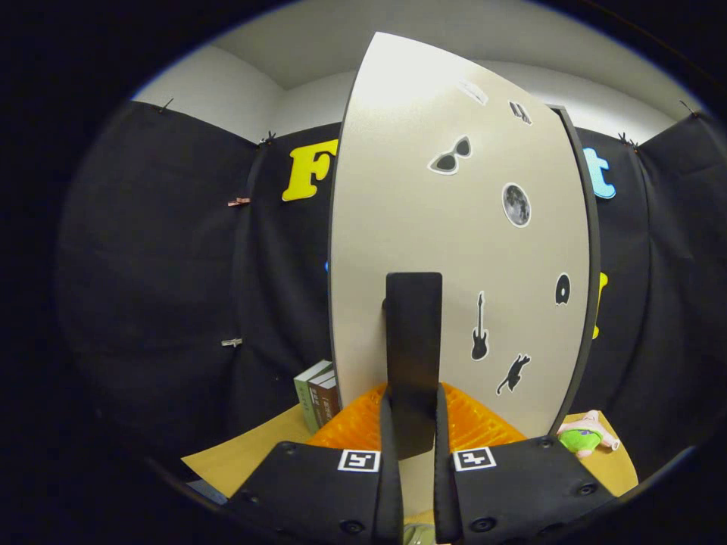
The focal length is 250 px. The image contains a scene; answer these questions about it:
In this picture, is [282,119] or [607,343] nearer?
[607,343]

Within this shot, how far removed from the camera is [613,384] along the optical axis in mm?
384

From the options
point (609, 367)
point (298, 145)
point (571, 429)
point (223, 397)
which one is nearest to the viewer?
point (571, 429)

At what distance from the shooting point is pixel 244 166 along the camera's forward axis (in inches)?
41.48

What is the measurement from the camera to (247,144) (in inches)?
41.26

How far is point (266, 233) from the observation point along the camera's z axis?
98.9 cm

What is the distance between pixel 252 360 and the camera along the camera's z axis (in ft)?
3.14

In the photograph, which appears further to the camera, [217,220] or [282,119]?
[282,119]

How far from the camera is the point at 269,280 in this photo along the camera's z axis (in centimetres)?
95.7

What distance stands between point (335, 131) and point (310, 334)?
3.269 ft

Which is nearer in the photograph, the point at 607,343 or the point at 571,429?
the point at 571,429

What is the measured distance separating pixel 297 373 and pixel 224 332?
14.57 inches

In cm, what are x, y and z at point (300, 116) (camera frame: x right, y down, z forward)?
(-41.5, -98.9, 110.3)

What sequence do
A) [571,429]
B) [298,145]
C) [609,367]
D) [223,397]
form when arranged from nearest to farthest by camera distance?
[571,429], [609,367], [223,397], [298,145]

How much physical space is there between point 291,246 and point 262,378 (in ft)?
2.15

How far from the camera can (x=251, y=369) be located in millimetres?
954

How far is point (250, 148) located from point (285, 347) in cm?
113.3

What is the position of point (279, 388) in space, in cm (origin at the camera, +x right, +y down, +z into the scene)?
(-39.1, 55.3, 91.9)

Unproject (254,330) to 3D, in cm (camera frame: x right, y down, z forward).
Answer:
(-47.4, 26.9, 96.4)

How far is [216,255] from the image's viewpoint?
931 millimetres

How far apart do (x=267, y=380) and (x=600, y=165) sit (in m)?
1.60

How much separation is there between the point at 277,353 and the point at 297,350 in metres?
0.10

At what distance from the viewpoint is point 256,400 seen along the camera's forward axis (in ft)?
3.05
